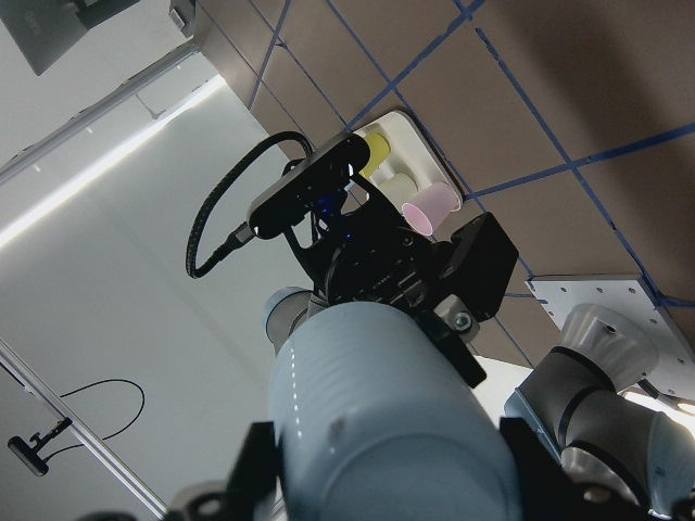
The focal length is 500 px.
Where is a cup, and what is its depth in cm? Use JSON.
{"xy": [428, 208], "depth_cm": 90.5}
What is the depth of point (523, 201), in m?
0.810
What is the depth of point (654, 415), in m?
0.622
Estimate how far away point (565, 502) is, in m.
0.108
